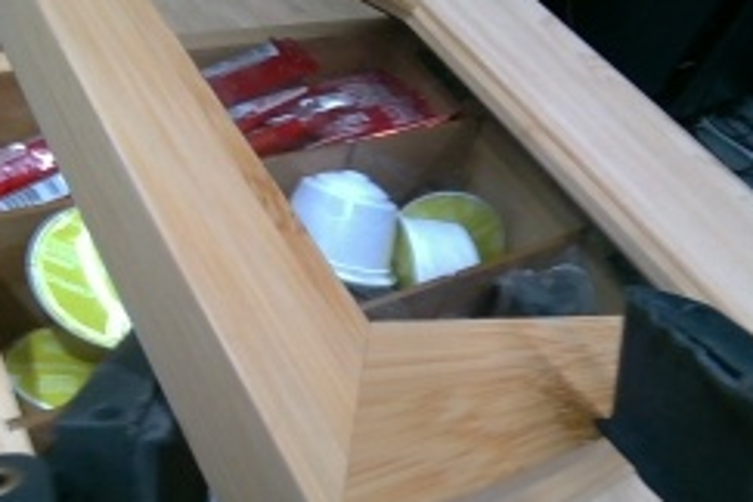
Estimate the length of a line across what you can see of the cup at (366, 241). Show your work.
Real size ≈ 4.6 cm
Edge pixels: (321, 174), (392, 280)
Size in the image = √((392 − 321)² + (280 − 174)²) = 128 px
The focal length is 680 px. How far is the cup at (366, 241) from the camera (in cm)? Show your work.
Depth = focal length × real size / size in the image = 680 × 4.6 / 128 = 24.4 cm
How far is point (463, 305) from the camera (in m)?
0.243
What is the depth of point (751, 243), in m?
0.421
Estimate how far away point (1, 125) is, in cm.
25.1
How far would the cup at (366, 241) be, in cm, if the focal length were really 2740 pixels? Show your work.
Depth = focal length × real size / size in the image = 2740 × 4.6 / 128 = 98.5 cm
